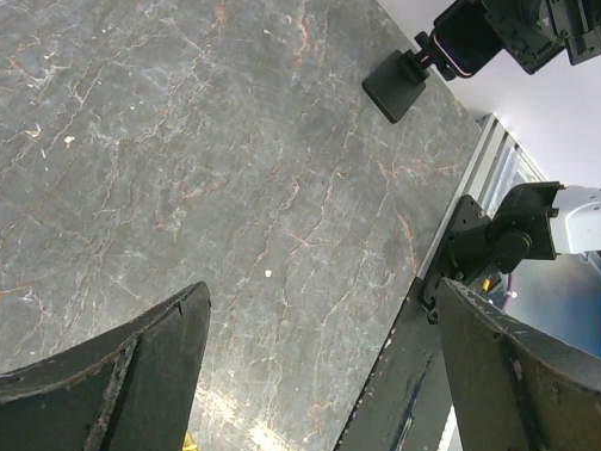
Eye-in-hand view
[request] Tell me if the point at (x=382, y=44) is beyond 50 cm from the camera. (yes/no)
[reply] yes
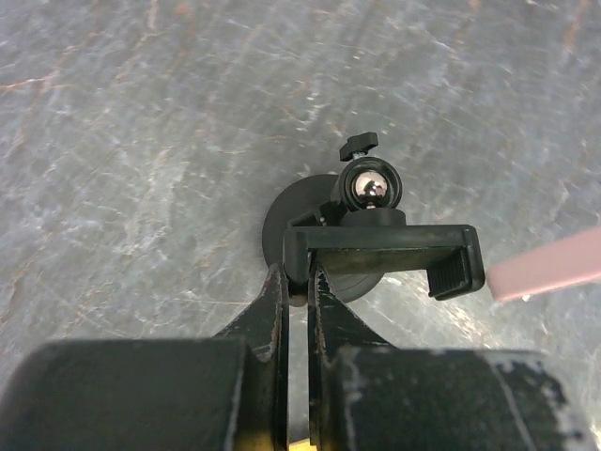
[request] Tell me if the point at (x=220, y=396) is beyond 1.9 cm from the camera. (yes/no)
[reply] yes
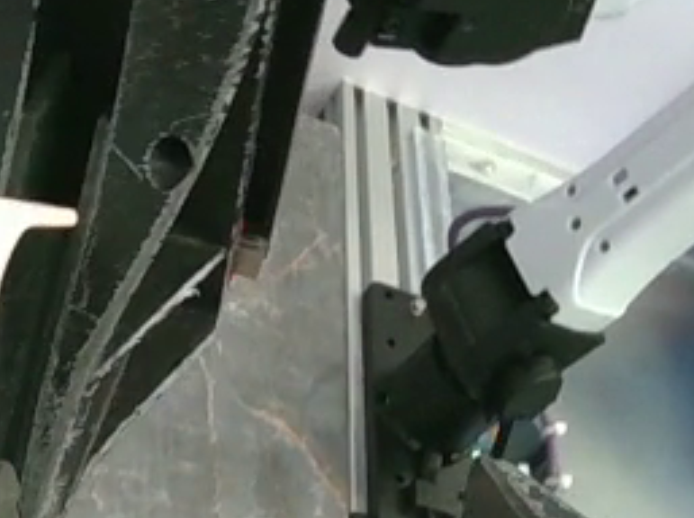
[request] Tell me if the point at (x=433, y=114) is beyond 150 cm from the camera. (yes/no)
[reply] no
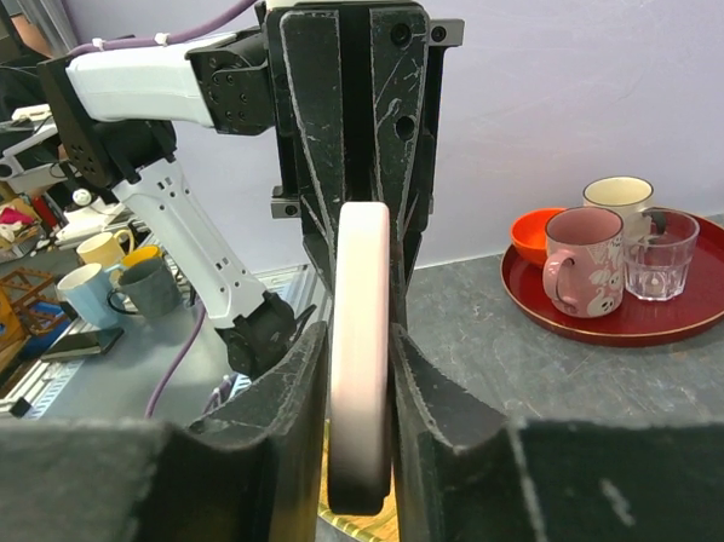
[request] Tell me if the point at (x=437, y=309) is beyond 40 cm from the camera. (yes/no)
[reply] yes
